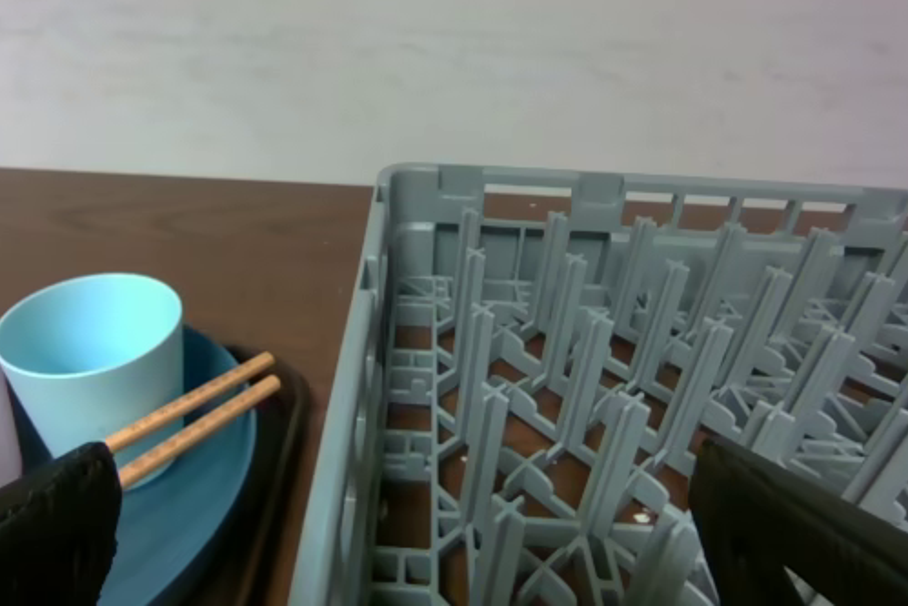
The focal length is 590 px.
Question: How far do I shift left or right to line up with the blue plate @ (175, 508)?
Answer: left by 10.1 cm

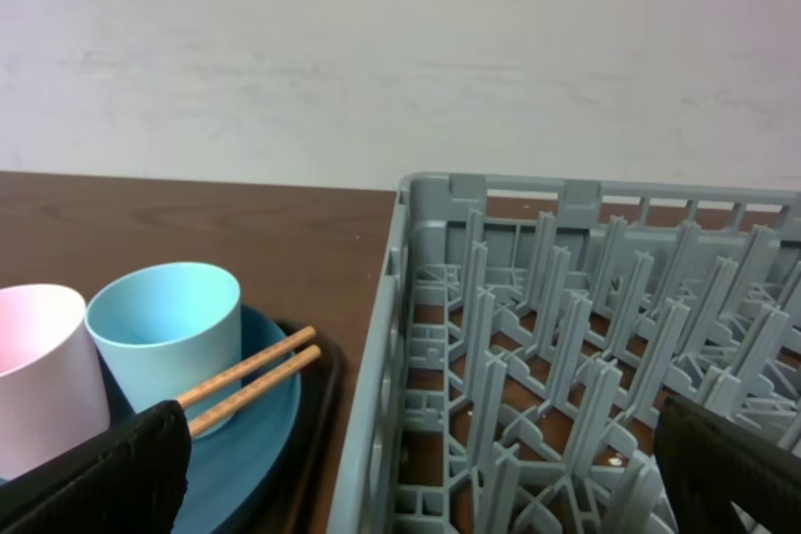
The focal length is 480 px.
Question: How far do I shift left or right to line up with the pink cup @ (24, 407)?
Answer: left by 18.0 cm

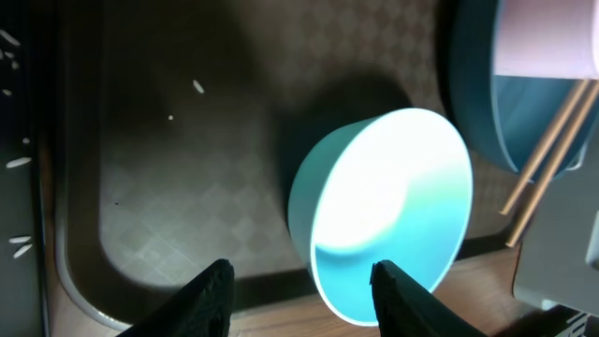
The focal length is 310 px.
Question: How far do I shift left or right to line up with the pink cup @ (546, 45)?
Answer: right by 14.2 cm

